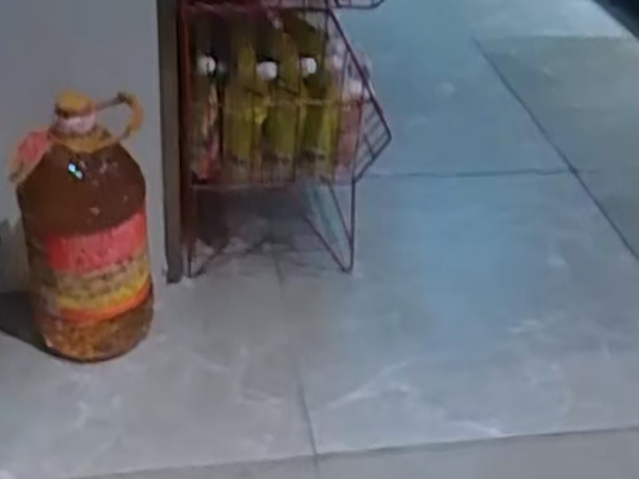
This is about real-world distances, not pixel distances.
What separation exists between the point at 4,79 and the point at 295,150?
1.382 ft

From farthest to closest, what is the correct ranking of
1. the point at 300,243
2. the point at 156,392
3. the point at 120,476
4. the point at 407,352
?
the point at 300,243
the point at 407,352
the point at 156,392
the point at 120,476

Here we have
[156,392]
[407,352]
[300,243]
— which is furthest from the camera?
[300,243]

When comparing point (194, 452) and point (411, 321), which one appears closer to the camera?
point (194, 452)

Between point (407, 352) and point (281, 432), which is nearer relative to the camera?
point (281, 432)

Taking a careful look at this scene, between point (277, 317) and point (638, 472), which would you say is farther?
point (277, 317)

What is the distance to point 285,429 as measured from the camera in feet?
3.39

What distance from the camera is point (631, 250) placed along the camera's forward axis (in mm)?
1392

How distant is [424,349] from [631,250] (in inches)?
17.75

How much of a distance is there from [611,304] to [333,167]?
1.562 feet

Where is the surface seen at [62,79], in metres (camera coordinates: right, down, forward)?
(-0.364, -0.227, 1.175)

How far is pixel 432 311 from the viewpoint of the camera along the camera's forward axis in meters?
1.23

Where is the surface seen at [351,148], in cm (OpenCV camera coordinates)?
(4.6, -12.9, 119.3)

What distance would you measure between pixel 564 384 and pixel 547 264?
26.1 cm

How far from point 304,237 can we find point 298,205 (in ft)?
0.20

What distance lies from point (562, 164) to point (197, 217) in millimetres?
705

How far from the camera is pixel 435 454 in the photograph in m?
1.03

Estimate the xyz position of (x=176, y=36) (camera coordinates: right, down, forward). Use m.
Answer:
(-0.183, -0.259, 1.062)

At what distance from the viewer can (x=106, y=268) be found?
97.9 centimetres

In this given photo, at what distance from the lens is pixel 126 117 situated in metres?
0.97

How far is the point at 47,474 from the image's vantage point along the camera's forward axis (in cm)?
95.3

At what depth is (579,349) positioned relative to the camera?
1205mm

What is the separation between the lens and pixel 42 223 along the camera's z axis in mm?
952
